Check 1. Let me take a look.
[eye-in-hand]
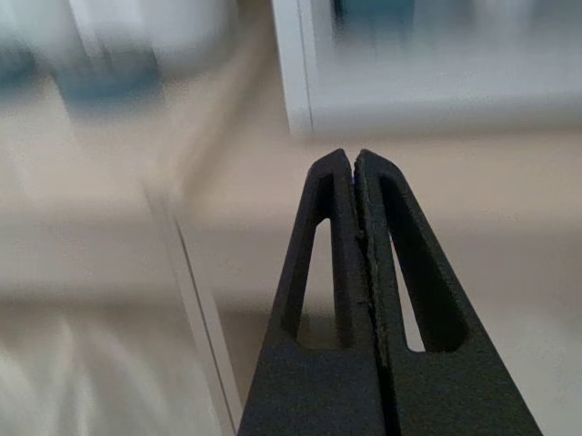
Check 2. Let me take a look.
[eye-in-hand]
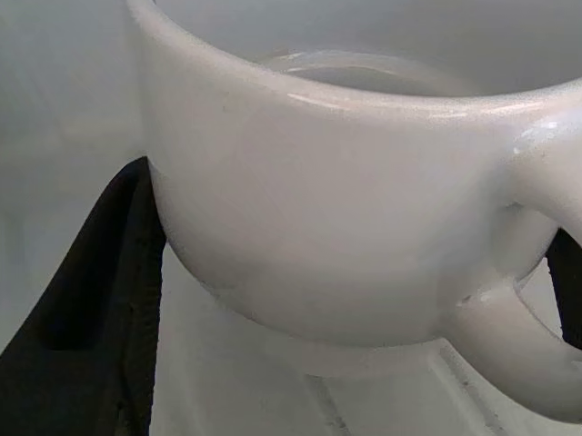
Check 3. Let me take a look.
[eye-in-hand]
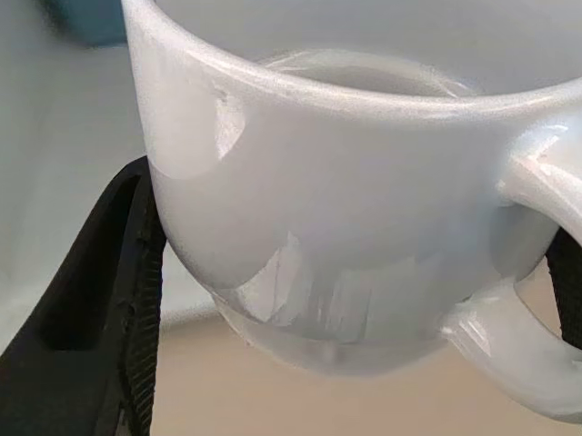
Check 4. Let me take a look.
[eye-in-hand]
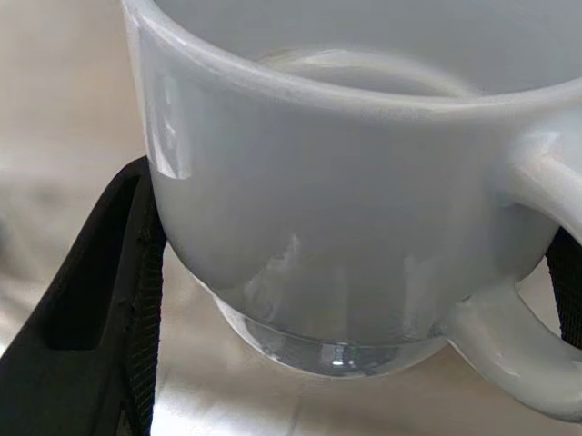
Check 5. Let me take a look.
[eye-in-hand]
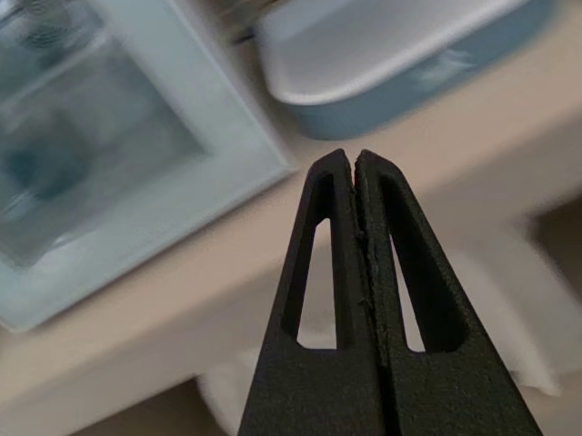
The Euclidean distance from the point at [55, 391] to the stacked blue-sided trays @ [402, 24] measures 61.8 cm.
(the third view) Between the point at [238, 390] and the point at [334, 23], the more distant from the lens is the point at [238, 390].
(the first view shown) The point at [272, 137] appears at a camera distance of 59.3 cm.
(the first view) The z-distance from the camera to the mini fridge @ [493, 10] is 67.9 cm.
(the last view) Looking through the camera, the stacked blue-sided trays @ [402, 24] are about 78.9 cm away.
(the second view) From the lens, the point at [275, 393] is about 15.8 cm away.
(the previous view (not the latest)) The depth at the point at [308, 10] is 13.2 cm.
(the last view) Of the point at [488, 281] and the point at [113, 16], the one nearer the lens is the point at [113, 16].
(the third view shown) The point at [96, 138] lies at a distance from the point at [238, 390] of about 13.1 cm.
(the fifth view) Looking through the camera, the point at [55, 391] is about 65.6 cm away.
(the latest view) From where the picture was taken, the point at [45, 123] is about 60.0 cm away.
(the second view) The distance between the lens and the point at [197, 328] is 17.1 cm.
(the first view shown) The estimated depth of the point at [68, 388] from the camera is 81.9 cm.
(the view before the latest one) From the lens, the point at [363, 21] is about 13.4 cm away.
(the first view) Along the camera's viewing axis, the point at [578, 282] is 47.4 cm out.
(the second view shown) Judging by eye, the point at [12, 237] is 19.6 cm from the camera.
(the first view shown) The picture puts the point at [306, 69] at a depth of 53.5 cm.
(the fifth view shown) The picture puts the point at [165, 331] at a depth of 62.0 cm.
